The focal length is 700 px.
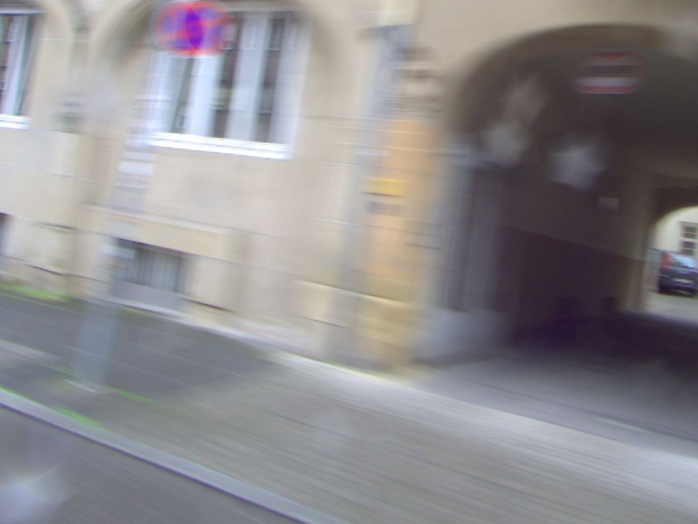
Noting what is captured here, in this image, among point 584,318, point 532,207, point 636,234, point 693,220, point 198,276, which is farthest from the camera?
point 693,220

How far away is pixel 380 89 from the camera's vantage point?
6711 mm

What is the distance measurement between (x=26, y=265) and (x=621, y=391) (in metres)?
7.66

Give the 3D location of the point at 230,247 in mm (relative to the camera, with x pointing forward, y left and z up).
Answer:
(7960, 1272, 156)

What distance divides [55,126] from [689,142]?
33.5 ft

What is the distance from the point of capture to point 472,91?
6.77 meters

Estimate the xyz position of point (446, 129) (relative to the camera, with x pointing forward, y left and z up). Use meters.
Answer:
(6.80, -0.96, 1.24)

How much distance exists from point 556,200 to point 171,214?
5.84m

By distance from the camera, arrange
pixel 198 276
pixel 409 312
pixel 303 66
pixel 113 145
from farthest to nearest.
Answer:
pixel 113 145
pixel 198 276
pixel 303 66
pixel 409 312

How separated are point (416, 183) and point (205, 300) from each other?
9.63 ft

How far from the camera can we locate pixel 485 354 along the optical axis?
26.2 ft

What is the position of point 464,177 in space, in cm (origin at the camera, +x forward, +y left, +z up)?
(819, -136, 95)

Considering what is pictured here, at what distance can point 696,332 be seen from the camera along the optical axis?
13.7 m

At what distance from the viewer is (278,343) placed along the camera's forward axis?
299 inches

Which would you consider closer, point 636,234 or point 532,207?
point 532,207

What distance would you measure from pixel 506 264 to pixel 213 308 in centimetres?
338

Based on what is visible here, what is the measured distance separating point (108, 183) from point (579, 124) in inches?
284

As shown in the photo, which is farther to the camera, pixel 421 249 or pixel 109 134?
pixel 109 134

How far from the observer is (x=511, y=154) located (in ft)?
30.3

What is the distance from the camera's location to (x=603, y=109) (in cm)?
1088

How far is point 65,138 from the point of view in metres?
9.34

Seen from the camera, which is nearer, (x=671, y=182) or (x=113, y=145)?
(x=113, y=145)

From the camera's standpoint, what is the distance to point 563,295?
11913 mm
